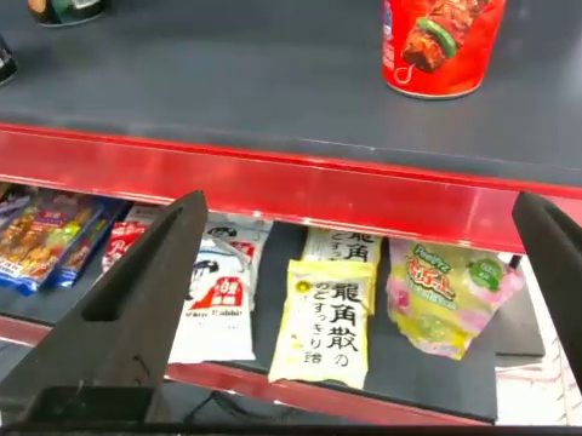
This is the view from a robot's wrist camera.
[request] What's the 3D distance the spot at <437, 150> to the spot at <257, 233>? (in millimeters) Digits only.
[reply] 494
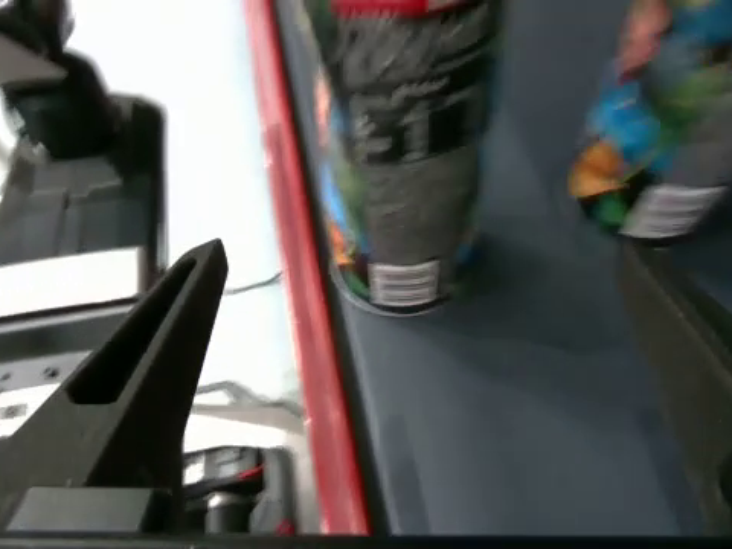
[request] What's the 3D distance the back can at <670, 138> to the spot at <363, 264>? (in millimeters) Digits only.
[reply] 127
